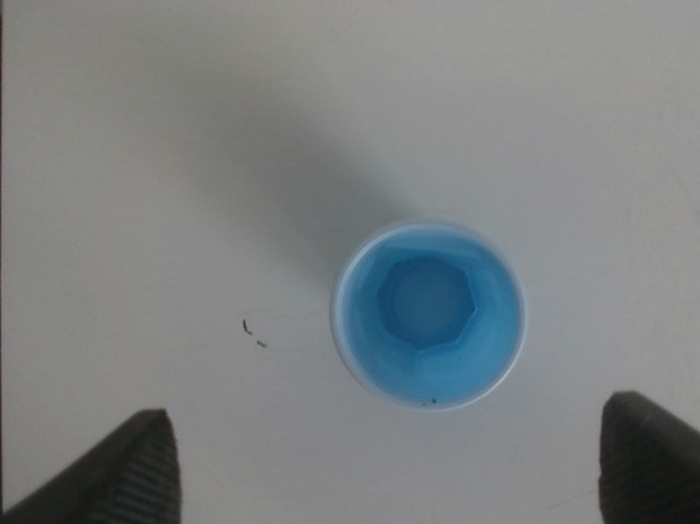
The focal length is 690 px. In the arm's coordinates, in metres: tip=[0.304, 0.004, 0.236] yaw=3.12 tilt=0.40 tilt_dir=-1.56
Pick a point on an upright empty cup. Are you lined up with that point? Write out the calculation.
Upright empty cup: at (428, 316)
Going straight down, the gripper lands at: (390, 356)
Offset right in the image ≈ 0.019 m
Offset up in the image ≈ 0.018 m
Image right, in the arm's axes = (cos(yaw), sin(yaw)) = (cos(3.12), sin(3.12)) = (-1.000, 0.022)
Image up, in the arm's axes = (-sin(yaw), cos(yaw)) = (-0.022, -1.000)
Move = offset right · image right + offset up · image up = 0.019 · (-1.000, 0.022) + 0.018 · (-0.022, -1.000) = (-0.019, -0.018) m
Goal = tip + move = (0.304, 0.004) + (-0.019, -0.018) = (0.285, -0.014) m
Length of the move = √((-0.019)² + (-0.018)²) = 0.026 m
Lined up (within 0.02 m)? 0.026 ≥ 0.02, so no
